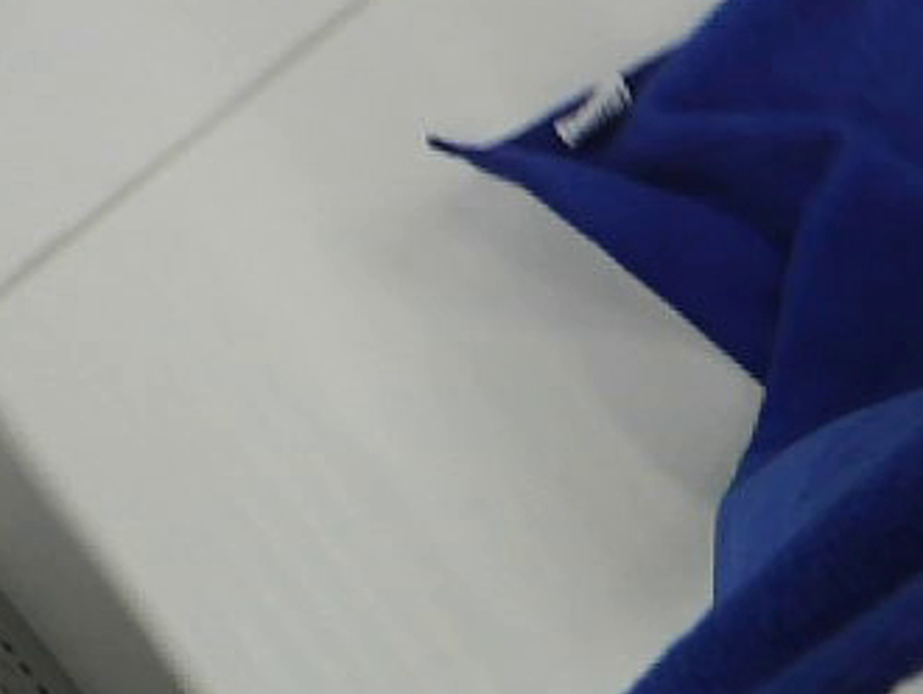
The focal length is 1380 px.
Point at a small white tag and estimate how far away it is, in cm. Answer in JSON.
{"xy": [608, 102], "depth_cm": 47.5}
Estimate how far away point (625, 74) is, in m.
0.481
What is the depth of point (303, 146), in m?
0.523
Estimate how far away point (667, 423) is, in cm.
46.9
